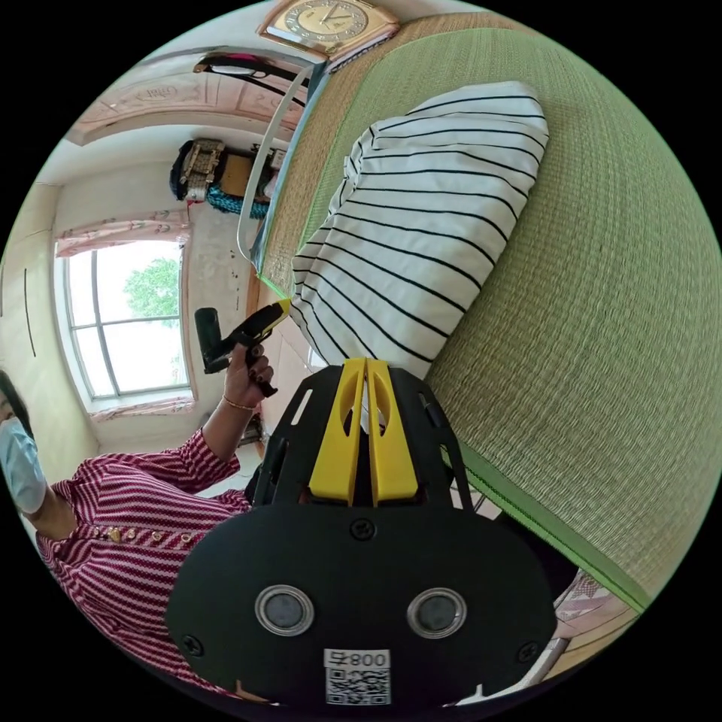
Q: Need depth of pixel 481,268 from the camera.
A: 11.8 cm
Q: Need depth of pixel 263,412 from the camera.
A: 251.8 cm
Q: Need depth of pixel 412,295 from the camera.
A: 13.6 cm
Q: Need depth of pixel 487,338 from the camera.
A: 13.2 cm
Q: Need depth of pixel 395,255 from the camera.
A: 15.2 cm
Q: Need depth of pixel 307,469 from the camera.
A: 6.4 cm
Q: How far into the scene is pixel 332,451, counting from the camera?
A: 7.0 cm
